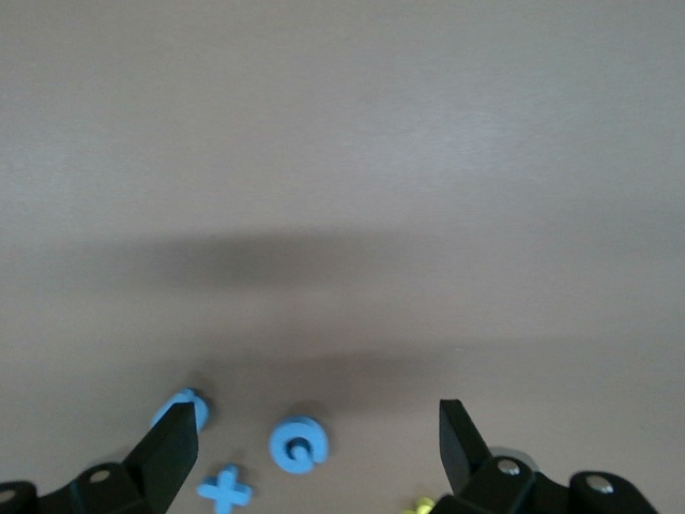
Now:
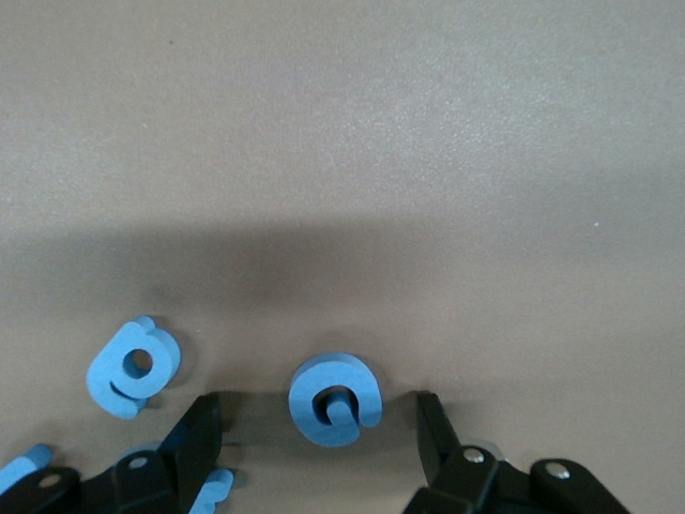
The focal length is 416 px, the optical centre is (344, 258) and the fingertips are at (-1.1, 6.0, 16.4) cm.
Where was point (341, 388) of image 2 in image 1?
[302, 437]
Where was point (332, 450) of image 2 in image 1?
[299, 474]
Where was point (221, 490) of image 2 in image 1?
[240, 497]
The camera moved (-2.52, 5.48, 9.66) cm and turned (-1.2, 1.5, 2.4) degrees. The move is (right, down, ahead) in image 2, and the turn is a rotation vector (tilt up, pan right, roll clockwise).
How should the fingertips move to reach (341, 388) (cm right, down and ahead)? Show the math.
Same point in image 1: (302, 437)
Lens distortion: small
Corrected for the turn = (302, 437) rotated by (1.2, -1.5, -2.4) degrees = (299, 429)
Shift in x = 299 − 341 = -42 px
Pixels from centre = 299 − 344 = -45 px
Depth = (focal length × move right − pixels from centre × move ahead) ÷ shift = (416 × (-2.52) − (-45) × 9.66) ÷ (-42) = (-1048.32 − (-434.7)) ÷ (-42) = -613.62 ÷ (-42) = 14.6 cm
Right of the camera = (x − centre x) × depth ÷ focal length = (341 − 344) × 14.6 ÷ 416 = -0.1 cm
Down from the camera = (y − centre y) × depth ÷ focal length = (388 − 258) × 14.6 ÷ 416 = 4.6 cm
From the fingertips = (right, down, depth) − fingertips = (-0.1, 4.6, 14.6) − (-1.1, 6.0, 16.4) = (1.0, -1.4, -1.8) cm
Is that point where the fingertips would close? maybe
